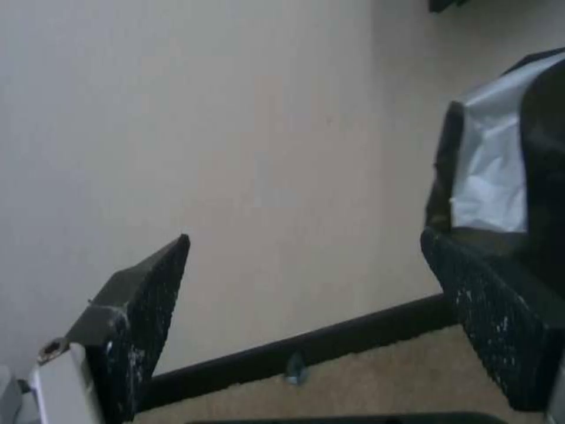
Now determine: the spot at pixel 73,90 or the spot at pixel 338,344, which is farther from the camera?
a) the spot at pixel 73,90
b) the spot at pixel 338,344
b

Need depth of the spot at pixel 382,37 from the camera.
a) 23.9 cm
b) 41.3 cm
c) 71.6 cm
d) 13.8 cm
b

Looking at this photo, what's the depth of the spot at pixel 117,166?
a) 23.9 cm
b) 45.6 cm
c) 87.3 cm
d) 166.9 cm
b

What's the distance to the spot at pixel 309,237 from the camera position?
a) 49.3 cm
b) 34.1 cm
a

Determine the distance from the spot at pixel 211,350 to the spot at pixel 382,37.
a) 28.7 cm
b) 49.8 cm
b

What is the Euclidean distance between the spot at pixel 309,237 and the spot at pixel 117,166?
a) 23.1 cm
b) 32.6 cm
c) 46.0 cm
b

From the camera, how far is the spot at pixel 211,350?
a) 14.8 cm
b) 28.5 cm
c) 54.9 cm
c

